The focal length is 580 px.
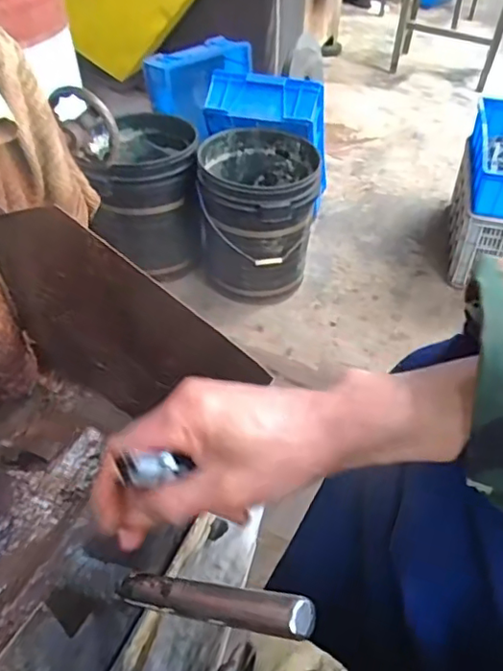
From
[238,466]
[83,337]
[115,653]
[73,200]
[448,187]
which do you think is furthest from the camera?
[448,187]

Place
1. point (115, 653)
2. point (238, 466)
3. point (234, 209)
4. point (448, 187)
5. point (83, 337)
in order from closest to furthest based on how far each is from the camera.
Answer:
point (238, 466) → point (115, 653) → point (83, 337) → point (234, 209) → point (448, 187)

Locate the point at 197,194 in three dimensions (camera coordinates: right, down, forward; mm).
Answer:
(-162, -428, 1791)

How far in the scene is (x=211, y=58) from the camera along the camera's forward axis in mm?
2166

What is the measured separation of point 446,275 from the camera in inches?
81.62

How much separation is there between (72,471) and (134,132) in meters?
1.810

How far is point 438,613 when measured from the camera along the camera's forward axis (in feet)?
1.153

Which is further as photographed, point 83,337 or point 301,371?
point 301,371

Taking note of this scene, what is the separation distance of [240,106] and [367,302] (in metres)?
0.755

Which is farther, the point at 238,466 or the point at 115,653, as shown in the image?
the point at 115,653

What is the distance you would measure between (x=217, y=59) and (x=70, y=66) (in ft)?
1.922

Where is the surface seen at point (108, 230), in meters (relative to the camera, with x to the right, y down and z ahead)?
(-0.441, -0.325, 1.850)

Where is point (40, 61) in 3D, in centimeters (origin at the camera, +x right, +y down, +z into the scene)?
(-62.7, -81.7, 180.0)

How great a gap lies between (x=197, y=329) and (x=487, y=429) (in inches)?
10.64

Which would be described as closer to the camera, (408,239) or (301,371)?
(301,371)

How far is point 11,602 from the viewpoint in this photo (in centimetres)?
35.3

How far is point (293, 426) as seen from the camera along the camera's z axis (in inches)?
11.81

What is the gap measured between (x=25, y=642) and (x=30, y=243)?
0.347 metres

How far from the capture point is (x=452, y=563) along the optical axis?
0.350m

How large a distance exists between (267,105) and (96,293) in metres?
1.492

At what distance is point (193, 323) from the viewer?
0.488 metres

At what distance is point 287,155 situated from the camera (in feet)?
6.262

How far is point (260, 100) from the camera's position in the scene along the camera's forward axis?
184.9 cm
